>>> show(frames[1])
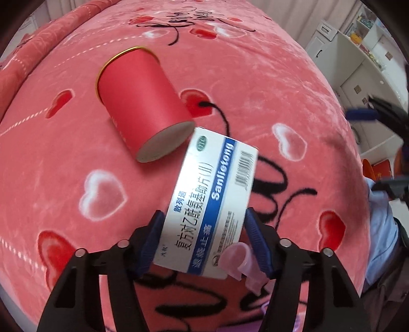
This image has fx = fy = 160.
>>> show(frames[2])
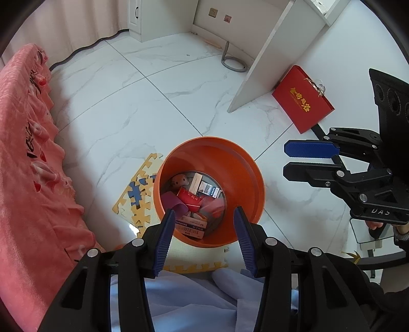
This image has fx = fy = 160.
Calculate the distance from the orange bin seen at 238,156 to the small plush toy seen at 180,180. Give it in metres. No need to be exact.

About 0.25 meters, straight-line.

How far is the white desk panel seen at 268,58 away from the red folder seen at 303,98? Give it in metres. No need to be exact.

Roughly 0.42 meters in a straight line.

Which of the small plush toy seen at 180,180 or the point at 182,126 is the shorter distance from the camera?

the small plush toy seen at 180,180

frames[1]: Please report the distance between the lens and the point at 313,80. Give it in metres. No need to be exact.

About 0.23 meters.

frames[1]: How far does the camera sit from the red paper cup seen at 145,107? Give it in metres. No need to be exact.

Roughly 0.09 meters from the viewpoint.

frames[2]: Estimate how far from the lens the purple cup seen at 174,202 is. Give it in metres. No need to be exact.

Roughly 0.50 meters.

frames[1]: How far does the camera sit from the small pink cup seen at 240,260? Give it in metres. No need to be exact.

It's about 0.10 meters away.

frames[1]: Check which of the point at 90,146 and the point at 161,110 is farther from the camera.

My answer is the point at 90,146.

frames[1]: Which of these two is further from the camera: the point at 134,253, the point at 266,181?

The point at 266,181, I'd say.

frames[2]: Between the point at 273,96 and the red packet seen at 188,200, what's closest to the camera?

I'd say the red packet seen at 188,200.

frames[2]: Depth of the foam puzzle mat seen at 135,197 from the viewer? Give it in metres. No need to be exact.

Around 0.56 meters.

